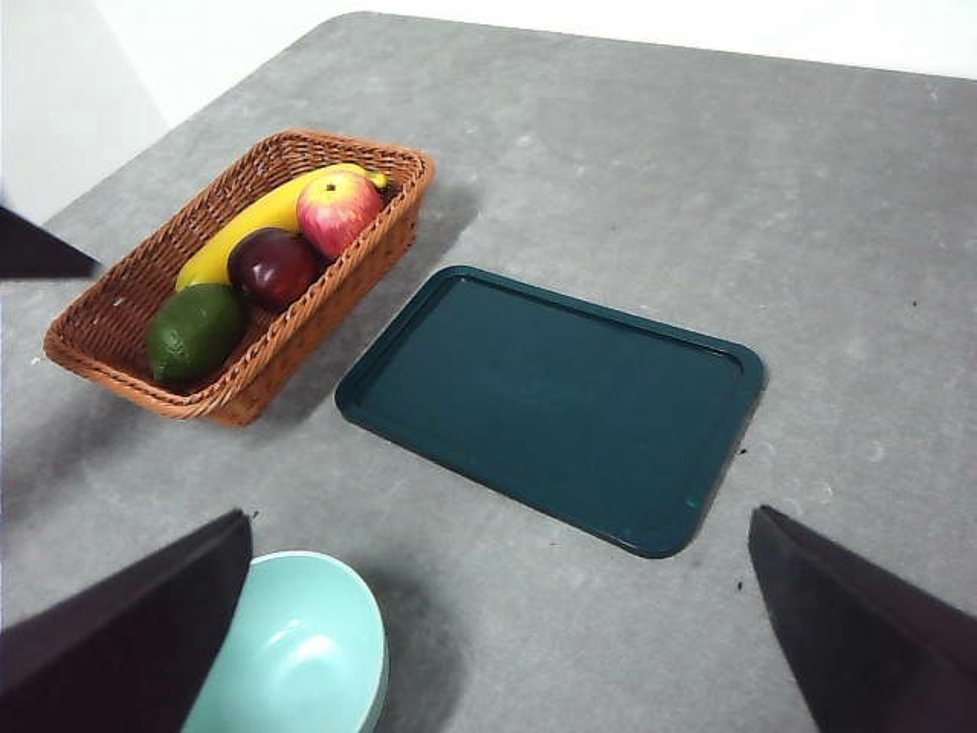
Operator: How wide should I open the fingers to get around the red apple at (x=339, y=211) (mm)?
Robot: 67 mm
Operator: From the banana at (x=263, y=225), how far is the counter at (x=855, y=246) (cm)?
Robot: 46.6 cm
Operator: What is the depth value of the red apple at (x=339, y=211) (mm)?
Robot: 535 mm
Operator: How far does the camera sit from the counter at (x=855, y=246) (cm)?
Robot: 51.0 cm
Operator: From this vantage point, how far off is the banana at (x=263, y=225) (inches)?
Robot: 22.8 in
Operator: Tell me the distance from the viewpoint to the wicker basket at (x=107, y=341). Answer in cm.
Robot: 54.6 cm
